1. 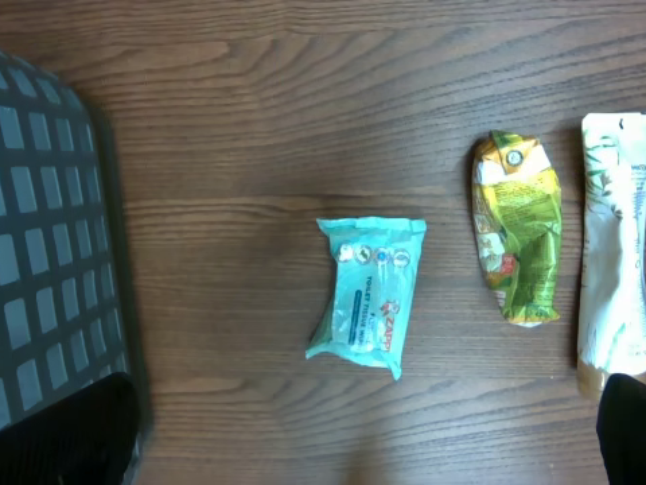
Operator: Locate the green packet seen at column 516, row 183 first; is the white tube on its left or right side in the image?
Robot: right
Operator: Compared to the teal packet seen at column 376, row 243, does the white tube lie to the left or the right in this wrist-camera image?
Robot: right
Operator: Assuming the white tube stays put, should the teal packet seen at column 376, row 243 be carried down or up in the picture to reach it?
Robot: down
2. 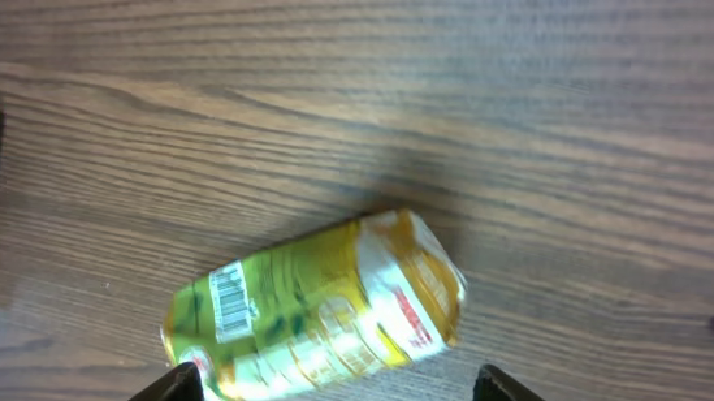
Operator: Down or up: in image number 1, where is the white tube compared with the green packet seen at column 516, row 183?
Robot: down
